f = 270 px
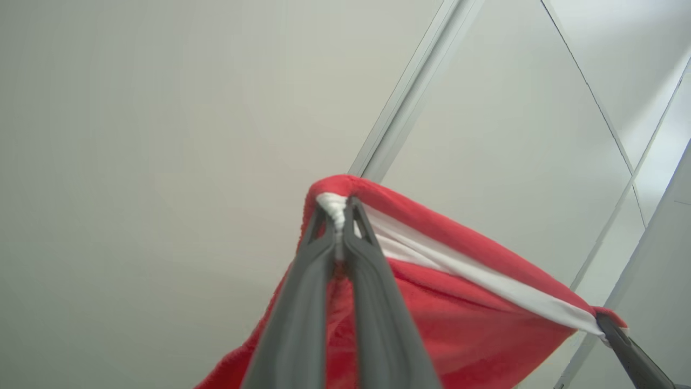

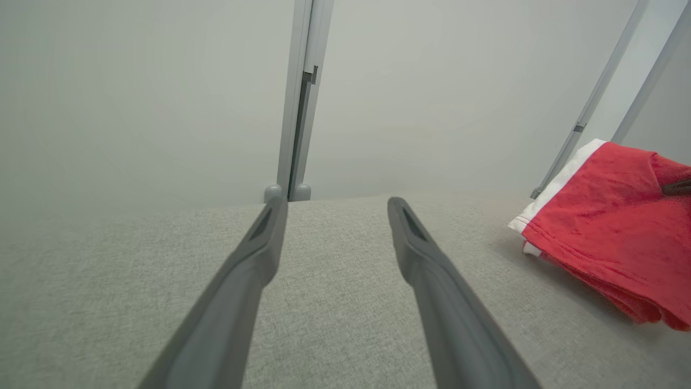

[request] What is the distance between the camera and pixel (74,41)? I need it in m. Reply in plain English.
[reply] It's roughly 0.36 metres from the lens.
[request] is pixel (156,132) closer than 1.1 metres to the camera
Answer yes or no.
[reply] yes
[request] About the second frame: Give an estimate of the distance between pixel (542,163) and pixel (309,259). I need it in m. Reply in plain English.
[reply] Just about 1.18 metres.
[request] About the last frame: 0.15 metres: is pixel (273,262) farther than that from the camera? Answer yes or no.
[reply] no
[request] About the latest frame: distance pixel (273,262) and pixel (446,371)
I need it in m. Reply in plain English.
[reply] roughly 0.05 metres
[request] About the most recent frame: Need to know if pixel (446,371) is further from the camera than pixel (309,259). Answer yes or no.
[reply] no
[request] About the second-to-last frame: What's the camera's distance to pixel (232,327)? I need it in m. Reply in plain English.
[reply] About 0.43 metres.
